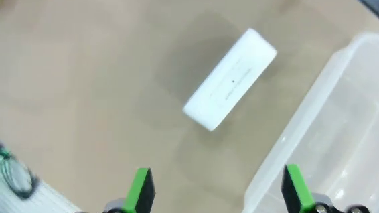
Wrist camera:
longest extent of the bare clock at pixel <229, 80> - 13.5 centimetres
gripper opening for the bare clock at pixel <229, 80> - 4.8 centimetres
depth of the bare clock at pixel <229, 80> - 29.5 centimetres
